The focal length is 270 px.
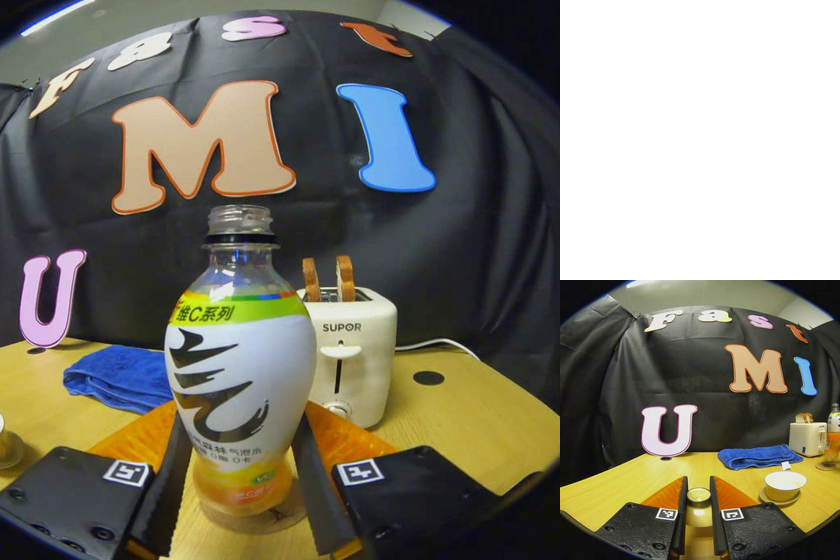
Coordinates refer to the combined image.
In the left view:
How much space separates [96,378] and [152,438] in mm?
366

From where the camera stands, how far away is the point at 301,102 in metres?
0.443

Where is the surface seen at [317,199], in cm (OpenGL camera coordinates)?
(7.8, 18.1, -49.2)

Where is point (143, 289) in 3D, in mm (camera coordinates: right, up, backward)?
(-328, -24, -565)

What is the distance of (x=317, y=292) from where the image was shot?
13.40 inches

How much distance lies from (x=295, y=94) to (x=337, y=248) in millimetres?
404

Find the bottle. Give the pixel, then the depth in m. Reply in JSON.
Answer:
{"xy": [241, 371], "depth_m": 0.075}

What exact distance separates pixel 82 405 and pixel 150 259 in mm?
387

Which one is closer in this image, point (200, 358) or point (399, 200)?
point (200, 358)

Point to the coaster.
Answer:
(252, 524)

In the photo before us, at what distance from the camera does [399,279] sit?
1.615 feet

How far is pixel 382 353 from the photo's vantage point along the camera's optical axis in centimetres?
24.2

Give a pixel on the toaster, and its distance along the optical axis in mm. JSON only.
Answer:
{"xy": [354, 359], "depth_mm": 242}

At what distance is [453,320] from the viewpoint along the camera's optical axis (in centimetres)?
48.5

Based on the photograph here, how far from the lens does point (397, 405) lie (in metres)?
0.308

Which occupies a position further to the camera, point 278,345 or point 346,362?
point 346,362

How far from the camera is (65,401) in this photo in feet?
0.902

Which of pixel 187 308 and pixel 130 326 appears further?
pixel 130 326

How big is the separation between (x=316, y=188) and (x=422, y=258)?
0.873 ft

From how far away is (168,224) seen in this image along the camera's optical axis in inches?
19.99
